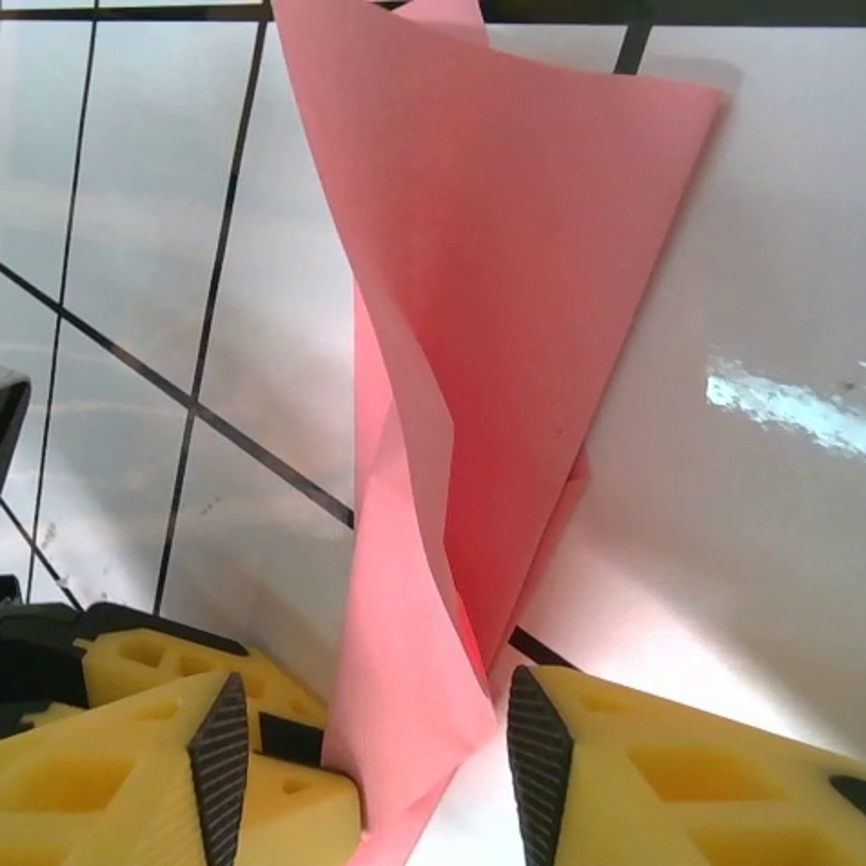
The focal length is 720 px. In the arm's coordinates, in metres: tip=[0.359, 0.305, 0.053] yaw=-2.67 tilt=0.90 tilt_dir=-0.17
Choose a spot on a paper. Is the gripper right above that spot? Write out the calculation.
Paper: at (505, 189)
Going straight down, the gripper lands at: (549, 647)
Offset right in the picture ≈ -0.003 m
Offset up in the picture ≈ 0.079 m
Picture right, in the arm's axes = (cos(yaw), sin(yaw)) = (cos(-2.67), sin(-2.67)) = (-0.891, -0.454)
Picture up, in the arm's axes = (-sin(yaw), cos(yaw)) = (0.454, -0.891)
Move = offset right × picture right + offset up × picture up = -0.003 × (-0.891, -0.454) + 0.079 × (0.454, -0.891) = (0.039, -0.069) m
Target = tip + move = (0.359, 0.305) + (0.039, -0.069) = (0.398, 0.236) m
Length of the move = √(0.039² + (-0.069)²) = 0.079 m
Lined up (within 0.02 m)? 0.079 ≥ 0.02, so no
